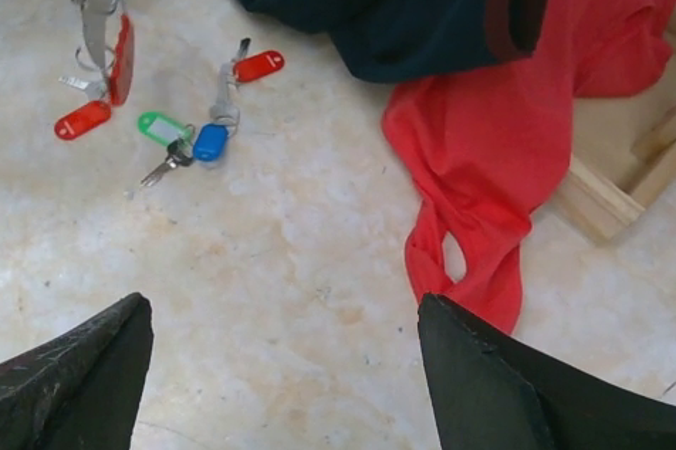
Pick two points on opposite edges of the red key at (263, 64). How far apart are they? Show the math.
True size ≈ 4.7 cm
Endpoints: (234, 75), (282, 57)
Apparent size = √((282 − 234)² + (75 − 57)²) = 51 px
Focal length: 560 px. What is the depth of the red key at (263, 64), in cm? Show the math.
Distance = focal length × true size ÷ apparent size = 560 × 4.7 ÷ 51 = 51.6 cm
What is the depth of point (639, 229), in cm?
45.1
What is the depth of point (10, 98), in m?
0.465
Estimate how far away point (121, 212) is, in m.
0.432
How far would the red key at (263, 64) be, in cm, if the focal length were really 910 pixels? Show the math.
Distance = focal length × true size ÷ apparent size = 910 × 4.7 ÷ 51 = 83.9 cm
